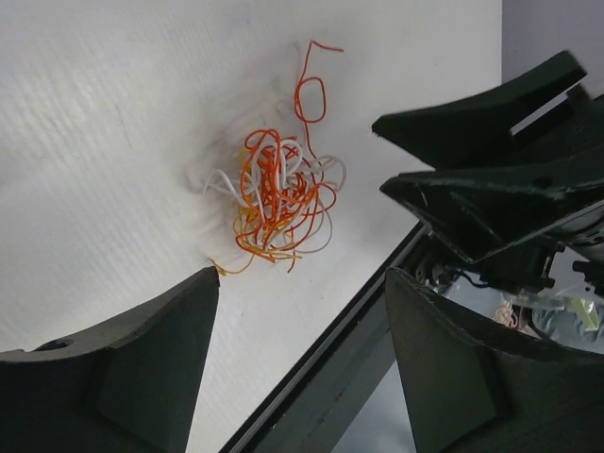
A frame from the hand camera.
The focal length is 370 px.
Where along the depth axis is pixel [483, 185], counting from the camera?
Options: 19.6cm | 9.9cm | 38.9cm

19.6cm

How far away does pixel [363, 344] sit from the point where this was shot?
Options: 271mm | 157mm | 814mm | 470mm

470mm

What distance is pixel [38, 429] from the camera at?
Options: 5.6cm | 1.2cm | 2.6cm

5.6cm

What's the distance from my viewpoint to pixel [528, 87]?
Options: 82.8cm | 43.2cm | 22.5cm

22.5cm

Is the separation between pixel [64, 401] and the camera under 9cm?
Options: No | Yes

Yes

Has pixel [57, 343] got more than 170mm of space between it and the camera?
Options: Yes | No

No

